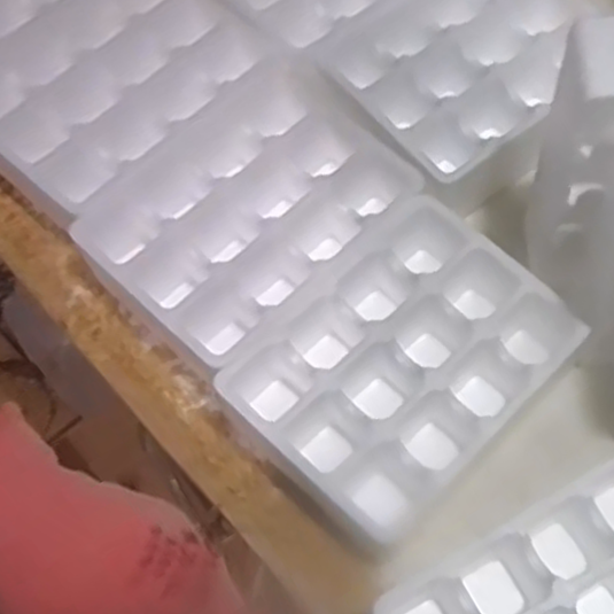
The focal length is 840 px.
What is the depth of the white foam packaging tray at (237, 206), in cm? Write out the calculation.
Edges: (135, 302), (347, 116)
Real span ≈ 24.1 cm
Span in the image = √((347 − 135)² + (302 − 116)²) = 282 px
Depth = focal length × real span / span in the image = 840 × 24.1 / 282 = 71.8 cm
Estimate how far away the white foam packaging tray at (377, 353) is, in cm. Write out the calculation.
Edges: (504, 254), (288, 477)
Real span ≈ 25.0 cm
Span in the image = √((504 − 288)² + (477 − 254)²) = 310 px
Depth = focal length × real span / span in the image = 840 × 25.0 / 310 = 67.7 cm
